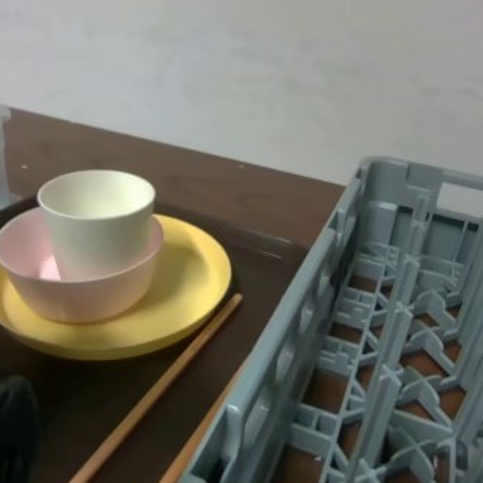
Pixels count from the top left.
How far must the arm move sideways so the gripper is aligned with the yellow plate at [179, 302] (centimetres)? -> Left 7.0 cm
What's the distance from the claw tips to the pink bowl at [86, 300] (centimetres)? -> About 26.4 cm
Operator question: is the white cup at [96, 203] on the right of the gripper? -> Nope
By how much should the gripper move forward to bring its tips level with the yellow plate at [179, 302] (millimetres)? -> About 251 mm
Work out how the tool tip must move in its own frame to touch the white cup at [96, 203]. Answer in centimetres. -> Left 12.6 cm, down 5.1 cm and forward 26.1 cm
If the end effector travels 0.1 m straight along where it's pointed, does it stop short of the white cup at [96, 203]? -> Yep
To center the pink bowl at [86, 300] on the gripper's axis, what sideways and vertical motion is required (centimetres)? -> Left 12.4 cm and down 10.2 cm
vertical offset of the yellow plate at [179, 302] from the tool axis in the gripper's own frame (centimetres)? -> Down 12.8 cm
